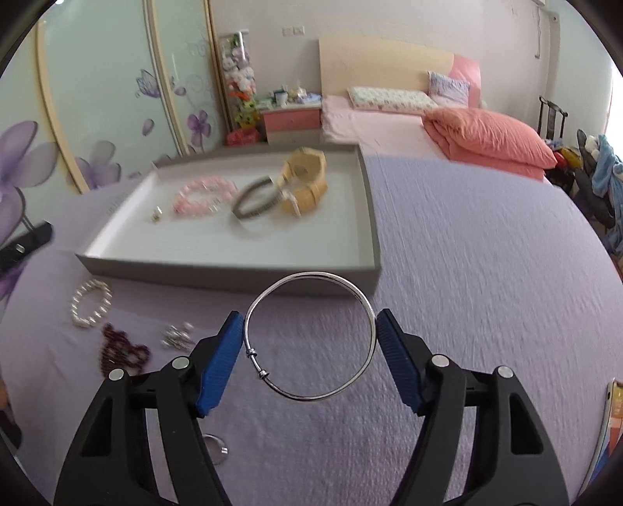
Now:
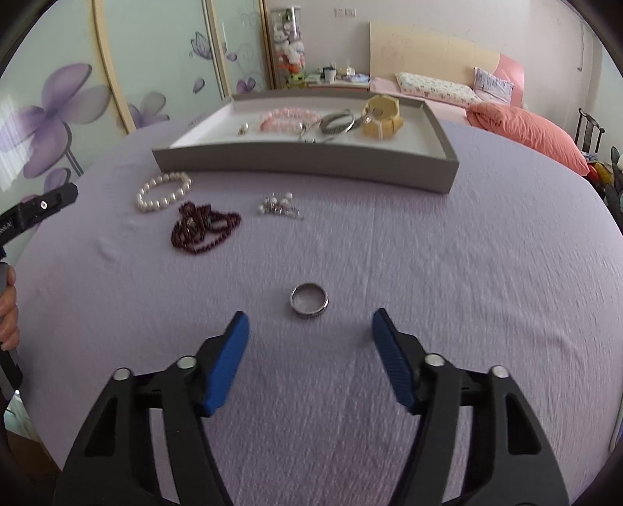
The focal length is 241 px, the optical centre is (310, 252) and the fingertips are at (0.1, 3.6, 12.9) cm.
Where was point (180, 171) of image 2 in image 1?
[103, 277]
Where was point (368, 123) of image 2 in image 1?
[284, 200]
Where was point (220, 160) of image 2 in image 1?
[129, 272]
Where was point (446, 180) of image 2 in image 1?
[365, 286]
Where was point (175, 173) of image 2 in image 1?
[99, 280]
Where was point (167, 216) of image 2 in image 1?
[95, 336]
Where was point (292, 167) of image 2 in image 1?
[192, 283]
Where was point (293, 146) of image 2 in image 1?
[188, 268]
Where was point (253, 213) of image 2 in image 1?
[160, 346]
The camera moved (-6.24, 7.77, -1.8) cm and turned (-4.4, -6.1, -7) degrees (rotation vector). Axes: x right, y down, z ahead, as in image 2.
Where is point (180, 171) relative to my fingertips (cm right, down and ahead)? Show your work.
Match in image 1: (103, 277)
Lens distortion: too large to triangulate
Depth ≈ 24.1 cm
Right of the camera ≈ -15.4 cm
Down from the camera ≈ -9.6 cm
Offset = (right, down, depth) − fingertips = (-15.4, -9.6, 24.1) − (0.1, 3.6, 12.9) = (-15.5, -13.2, 11.2) cm
Between the fingers? no
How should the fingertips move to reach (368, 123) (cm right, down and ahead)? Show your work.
Match in image 1: (284, 200)
Lens distortion: too large to triangulate
Depth ≈ 23.8 cm
Right of the camera ≈ 6.5 cm
Down from the camera ≈ -14.6 cm
Offset = (right, down, depth) − fingertips = (6.5, -14.6, 23.8) − (0.1, 3.6, 12.9) = (6.4, -18.2, 10.9) cm
Between the fingers? no
